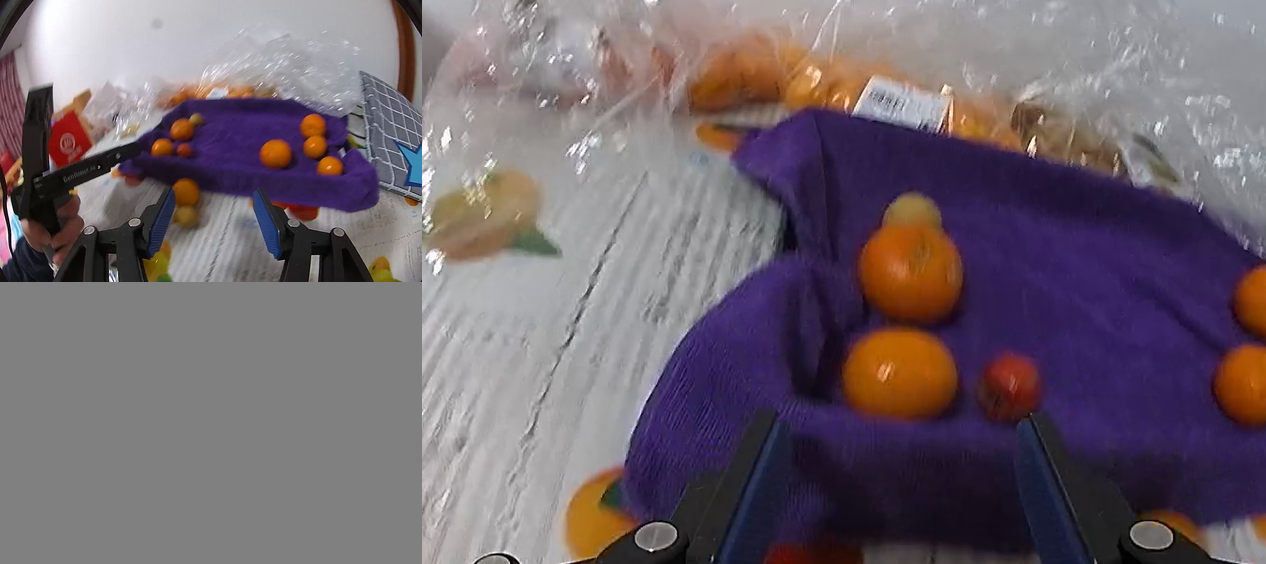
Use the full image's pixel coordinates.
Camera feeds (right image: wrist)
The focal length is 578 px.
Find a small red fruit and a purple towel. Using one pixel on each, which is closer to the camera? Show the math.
Small red fruit: pixel (1008, 388), depth: about 19.0 cm
Purple towel: pixel (1062, 228), depth: about 33.7 cm
Depths: 19.0 < 33.7
Closer: small red fruit
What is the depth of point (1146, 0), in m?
0.42
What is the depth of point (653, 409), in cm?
14.7
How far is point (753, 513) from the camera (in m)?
0.09
